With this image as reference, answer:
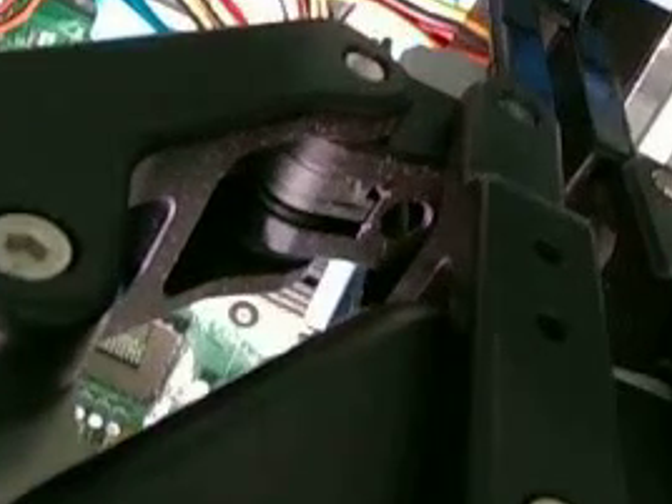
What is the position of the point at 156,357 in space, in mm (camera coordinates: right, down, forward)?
(-66, 39, 400)

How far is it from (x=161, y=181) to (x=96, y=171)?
11mm

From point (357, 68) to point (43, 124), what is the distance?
0.127 feet

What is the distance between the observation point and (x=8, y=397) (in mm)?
75

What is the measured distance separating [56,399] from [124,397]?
13.52 inches

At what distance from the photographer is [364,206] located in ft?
0.379

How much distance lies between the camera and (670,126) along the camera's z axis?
15.9cm

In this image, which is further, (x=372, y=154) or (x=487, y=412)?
(x=372, y=154)

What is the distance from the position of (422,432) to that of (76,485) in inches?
1.01

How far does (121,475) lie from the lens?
0.068 metres

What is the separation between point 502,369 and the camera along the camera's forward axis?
0.077 metres

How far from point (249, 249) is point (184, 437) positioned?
4.6 centimetres

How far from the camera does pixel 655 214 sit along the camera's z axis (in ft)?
0.381

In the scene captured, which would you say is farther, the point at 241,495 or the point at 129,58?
the point at 129,58

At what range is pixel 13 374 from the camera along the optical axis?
2.89 inches

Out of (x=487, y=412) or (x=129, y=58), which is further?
(x=129, y=58)

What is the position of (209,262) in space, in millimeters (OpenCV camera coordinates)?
(-14, 1, 115)

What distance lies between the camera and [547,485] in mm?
69

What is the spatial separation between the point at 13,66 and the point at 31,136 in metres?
0.010

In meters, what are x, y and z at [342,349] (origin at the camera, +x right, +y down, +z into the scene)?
(0.001, 0.008, 0.084)

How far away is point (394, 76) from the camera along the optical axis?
0.371 ft
